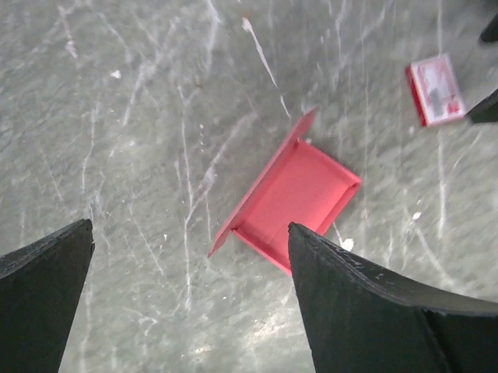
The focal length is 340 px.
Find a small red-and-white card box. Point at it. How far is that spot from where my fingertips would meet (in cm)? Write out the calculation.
Where the fingertips would meet: pixel (189, 228), depth: about 14.9 cm
Small red-and-white card box: pixel (429, 73), depth: about 35.4 cm
Ahead = object depth - fingertip depth = 35.4 - 14.9 = 20.5 cm
Right of the fingertips: about 24.7 cm
Down from the fingertips: about -14.0 cm
Distance = sqrt(ahead^2 + right^2 + down^2) = sqrt(20.5^2 + 24.7^2 + (-14.0)^2) = 35.0 cm
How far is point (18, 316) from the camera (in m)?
0.09
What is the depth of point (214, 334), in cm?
40.3
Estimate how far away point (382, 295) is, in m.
0.07
